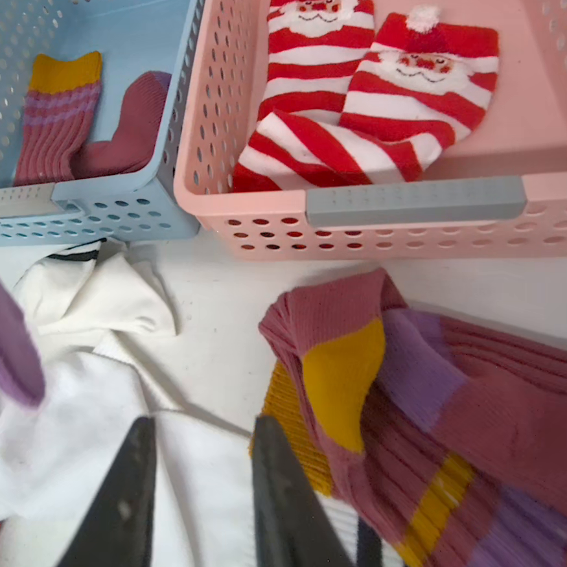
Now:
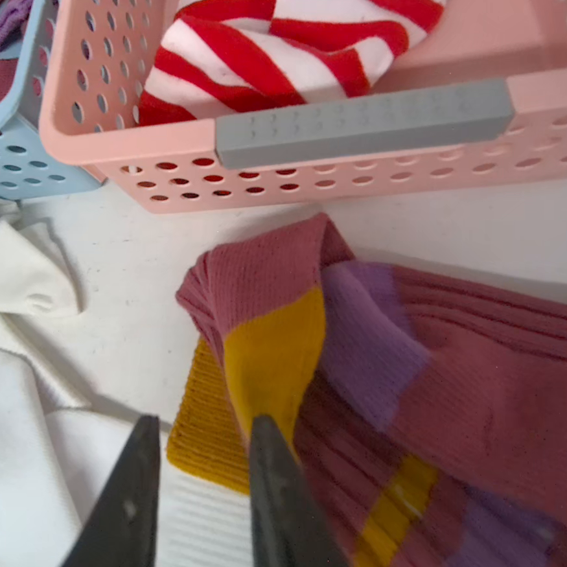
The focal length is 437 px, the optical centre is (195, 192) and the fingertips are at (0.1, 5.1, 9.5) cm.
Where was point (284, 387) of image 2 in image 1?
[348, 400]
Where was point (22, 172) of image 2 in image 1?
[140, 219]
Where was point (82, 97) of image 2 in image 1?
[199, 166]
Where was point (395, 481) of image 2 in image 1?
[438, 476]
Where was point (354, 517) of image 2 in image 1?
[403, 507]
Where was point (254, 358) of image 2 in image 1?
[328, 368]
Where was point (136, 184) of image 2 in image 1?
[233, 234]
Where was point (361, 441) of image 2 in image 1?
[410, 443]
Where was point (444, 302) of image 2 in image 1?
[482, 346]
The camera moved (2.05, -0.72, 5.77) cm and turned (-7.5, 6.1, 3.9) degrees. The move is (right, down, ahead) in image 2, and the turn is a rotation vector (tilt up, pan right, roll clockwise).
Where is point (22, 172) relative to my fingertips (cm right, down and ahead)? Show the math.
In image 1: (140, 219)
Lens distortion: small
Without the rotation = (140, 219) rotated by (7.5, -6.1, -3.9) degrees = (92, 167)
Disparity in x = 92 - 22 = 70 px
Pixels from centre = 92 - 195 = -103 px
Depth = (focal length * move right - pixels from centre * move ahead) / disparity = (437 * 2.05 - (-103) * 5.77) / 70 = (895.85 - (-594.31)) / 70 = 1490.16 / 70 = 21.3 cm
Right of the camera = (x - centre x) * depth / focal length = (22 - 195) * 21.3 / 437 = -8.4 cm
Down from the camera = (y - centre y) * depth / focal length = (172 - 192) * 21.3 / 437 = -1.0 cm
Offset = (right, down, depth) - fingertips = (-8.4, -1.0, 21.3) - (0.1, 5.1, 9.5) = (-8.5, -6.1, 11.8) cm
Between the fingers? no
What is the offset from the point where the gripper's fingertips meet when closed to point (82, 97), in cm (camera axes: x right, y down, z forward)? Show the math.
In image 1: (199, 166)
Lens distortion: small
Without the rotation = (199, 166) rotated by (7.5, -6.1, -3.9) degrees = (148, 109)
Disparity in x = 148 - 82 = 66 px
Pixels from centre = 148 - 195 = -47 px
Depth = (focal length * move right - pixels from centre * move ahead) / disparity = (437 * 2.05 - (-47) * 5.77) / 66 = (895.85 - (-271.19)) / 66 = 1167.04 / 66 = 17.7 cm
Right of the camera ≈ -4.6 cm
Down from the camera ≈ -3.6 cm
Offset = (right, down, depth) - fingertips = (-4.6, -3.6, 17.7) - (0.1, 5.1, 9.5) = (-4.7, -8.7, 8.2) cm
Between the fingers? no
